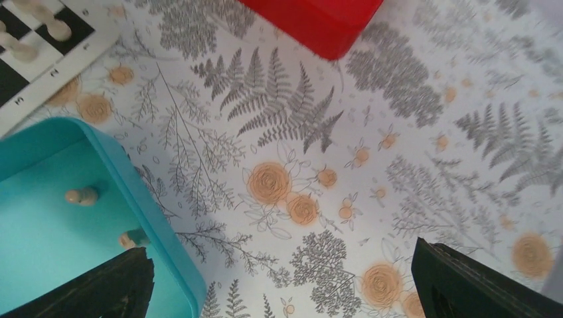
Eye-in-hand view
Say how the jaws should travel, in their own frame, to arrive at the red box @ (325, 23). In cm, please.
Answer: right 3.1 centimeters / up 7.4 centimeters / forward 21.4 centimeters
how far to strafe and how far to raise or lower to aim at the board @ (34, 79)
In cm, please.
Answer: left 23.1 centimeters / up 2.9 centimeters
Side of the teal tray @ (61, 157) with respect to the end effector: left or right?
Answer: left
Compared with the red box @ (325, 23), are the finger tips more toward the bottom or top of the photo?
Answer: bottom
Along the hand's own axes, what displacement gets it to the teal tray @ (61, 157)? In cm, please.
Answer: left 20.0 centimeters / down 3.1 centimeters / forward 14.8 centimeters
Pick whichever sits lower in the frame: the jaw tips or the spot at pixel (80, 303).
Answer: the spot at pixel (80, 303)
